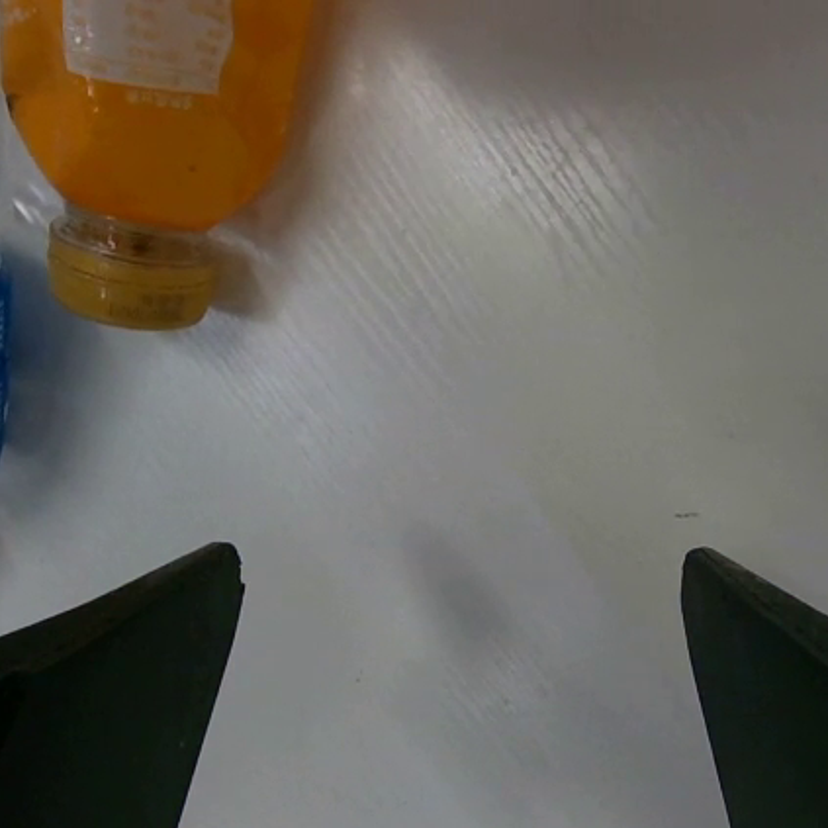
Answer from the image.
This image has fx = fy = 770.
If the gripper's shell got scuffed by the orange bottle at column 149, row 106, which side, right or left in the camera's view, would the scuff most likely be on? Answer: left
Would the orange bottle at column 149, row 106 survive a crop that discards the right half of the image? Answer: yes
